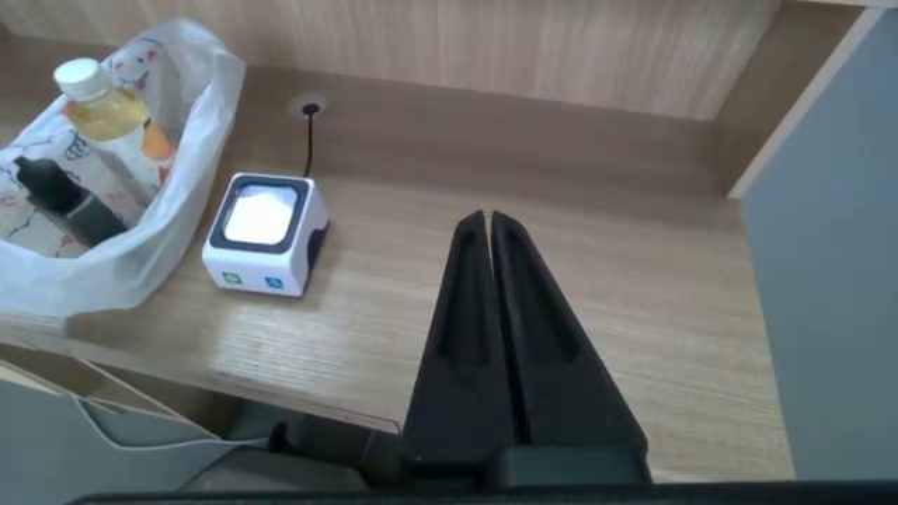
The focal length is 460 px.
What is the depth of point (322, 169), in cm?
56.7
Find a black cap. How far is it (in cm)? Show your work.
Position in the image: (58, 195)
Edges: (31, 197), (60, 169)
Size in pixels = sqrt((60 - 31)**2 + (197 - 169)**2) = 40 px
Real size ~ 3.5 cm
Distance from the camera = focal length * real size / size in pixels = 460 * 3.5 / 40 = 40.2 cm
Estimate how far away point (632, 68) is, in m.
0.56
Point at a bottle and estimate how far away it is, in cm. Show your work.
Position in the image: (107, 111)
Edges: (91, 145), (143, 103)
Size in pixels = sqrt((143 - 91)**2 + (145 - 103)**2) = 67 px
Real size ~ 6.4 cm
Distance from the camera = focal length * real size / size in pixels = 460 * 6.4 / 67 = 43.9 cm
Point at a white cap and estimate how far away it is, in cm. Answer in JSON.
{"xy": [82, 79], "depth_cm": 40.9}
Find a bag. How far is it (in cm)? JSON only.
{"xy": [176, 63], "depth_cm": 53.3}
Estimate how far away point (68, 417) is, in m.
1.04
